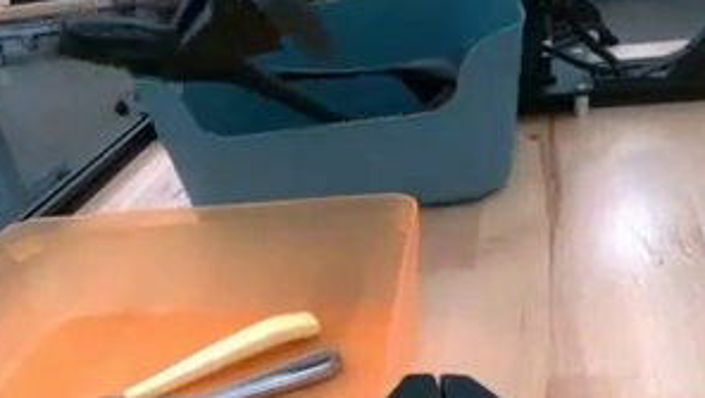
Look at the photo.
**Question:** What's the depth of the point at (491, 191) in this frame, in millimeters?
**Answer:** 585

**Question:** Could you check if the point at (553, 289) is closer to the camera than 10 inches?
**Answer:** No

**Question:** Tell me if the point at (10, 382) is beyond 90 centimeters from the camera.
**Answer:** No

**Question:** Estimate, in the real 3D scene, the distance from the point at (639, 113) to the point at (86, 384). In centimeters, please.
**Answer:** 51.4

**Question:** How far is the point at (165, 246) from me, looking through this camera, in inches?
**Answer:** 18.5

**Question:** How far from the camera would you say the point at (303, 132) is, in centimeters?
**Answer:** 55.3

